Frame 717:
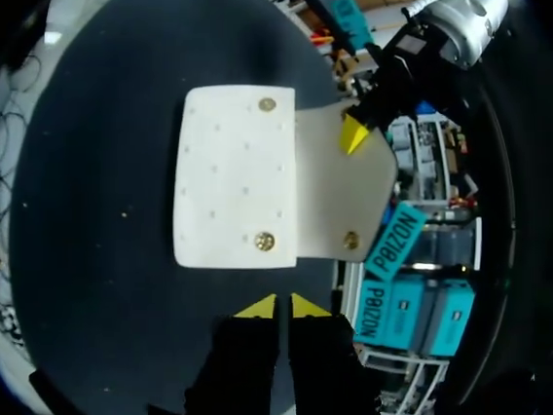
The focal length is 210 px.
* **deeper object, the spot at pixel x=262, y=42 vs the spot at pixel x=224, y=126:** the spot at pixel x=262, y=42
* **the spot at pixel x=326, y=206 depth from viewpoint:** 226 mm
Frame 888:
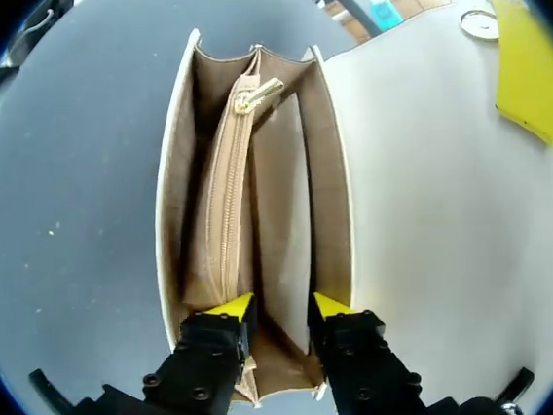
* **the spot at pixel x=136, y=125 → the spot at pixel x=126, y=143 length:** 19 mm
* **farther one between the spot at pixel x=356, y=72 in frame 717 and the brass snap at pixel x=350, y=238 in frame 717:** the spot at pixel x=356, y=72 in frame 717
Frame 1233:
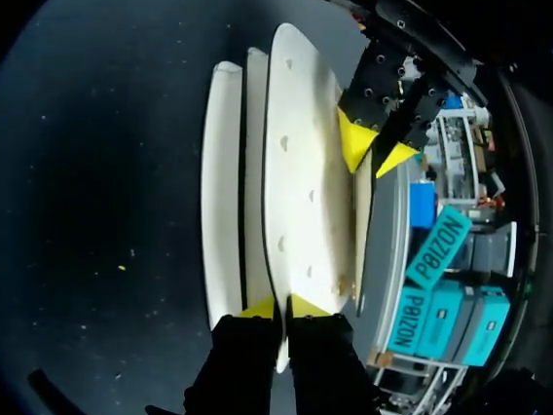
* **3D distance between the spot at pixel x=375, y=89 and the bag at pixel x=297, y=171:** 67 mm
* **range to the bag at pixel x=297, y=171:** 108 mm
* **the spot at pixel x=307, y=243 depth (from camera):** 118 mm
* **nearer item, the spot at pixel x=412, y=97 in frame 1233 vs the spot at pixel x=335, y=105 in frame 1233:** the spot at pixel x=412, y=97 in frame 1233
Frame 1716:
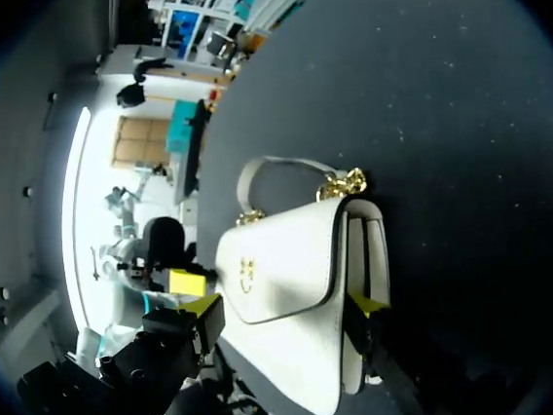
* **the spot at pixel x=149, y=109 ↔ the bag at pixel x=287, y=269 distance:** 3542 mm
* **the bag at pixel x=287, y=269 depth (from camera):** 114 mm
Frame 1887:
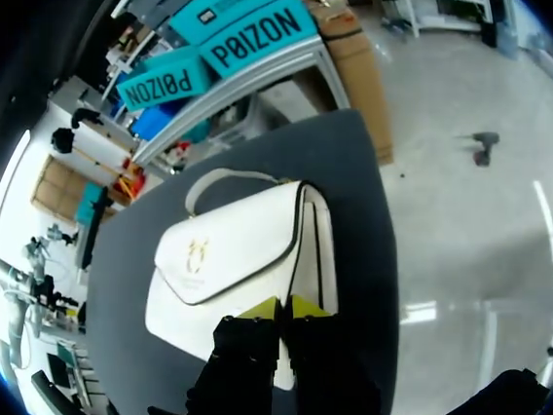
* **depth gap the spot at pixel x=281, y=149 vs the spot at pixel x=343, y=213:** 80 mm
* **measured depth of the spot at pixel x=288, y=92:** 906 mm
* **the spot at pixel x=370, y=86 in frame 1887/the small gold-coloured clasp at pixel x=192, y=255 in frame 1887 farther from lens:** the spot at pixel x=370, y=86 in frame 1887
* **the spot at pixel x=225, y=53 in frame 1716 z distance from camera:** 1631 mm
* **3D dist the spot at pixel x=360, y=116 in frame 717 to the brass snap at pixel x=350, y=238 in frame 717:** 128 mm
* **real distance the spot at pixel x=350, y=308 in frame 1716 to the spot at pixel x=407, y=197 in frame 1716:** 73 mm
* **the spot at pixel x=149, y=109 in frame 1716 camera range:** 2550 mm
